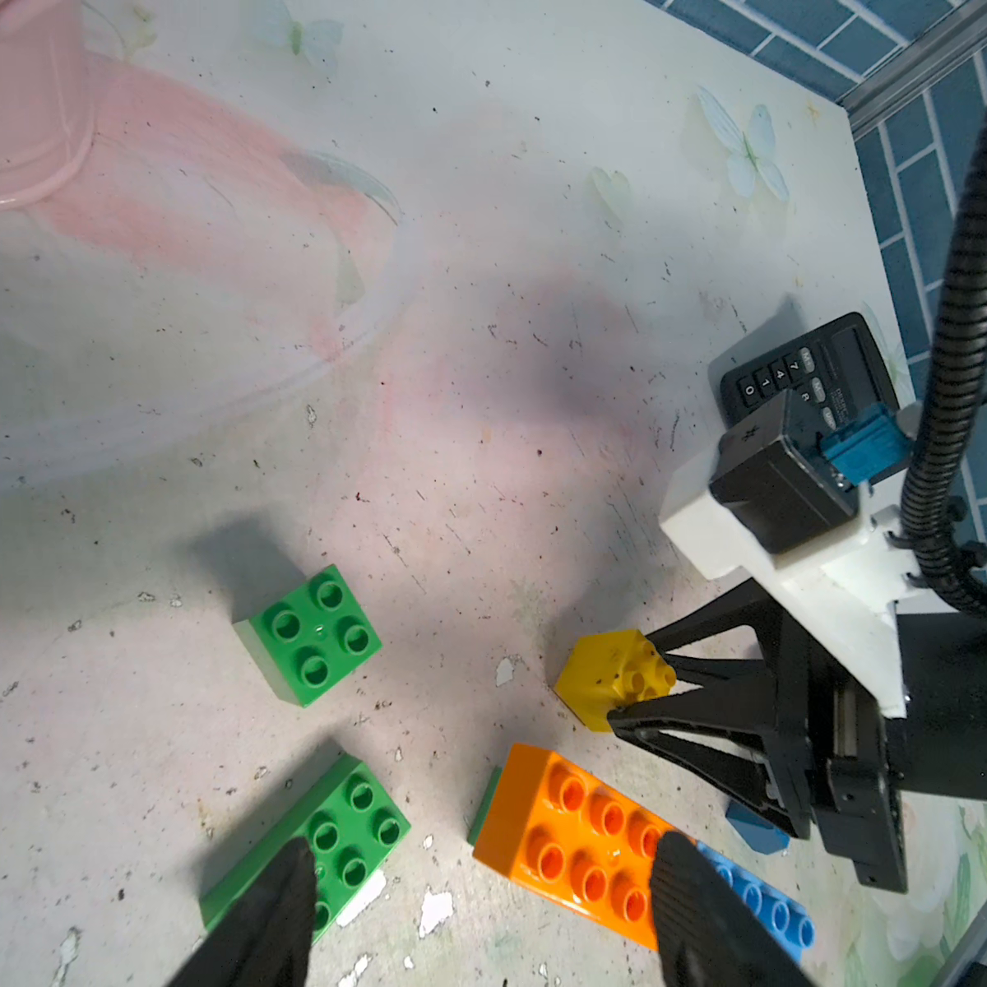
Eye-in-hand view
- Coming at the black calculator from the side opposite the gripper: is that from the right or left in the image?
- Right.
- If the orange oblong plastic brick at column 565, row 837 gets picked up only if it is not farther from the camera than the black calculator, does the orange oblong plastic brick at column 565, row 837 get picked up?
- Yes.
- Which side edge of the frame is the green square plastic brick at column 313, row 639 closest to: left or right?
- Left.
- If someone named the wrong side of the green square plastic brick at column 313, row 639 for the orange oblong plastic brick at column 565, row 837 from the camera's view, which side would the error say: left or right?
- Left.
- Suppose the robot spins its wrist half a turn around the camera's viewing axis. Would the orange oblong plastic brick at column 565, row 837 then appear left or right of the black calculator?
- Right.
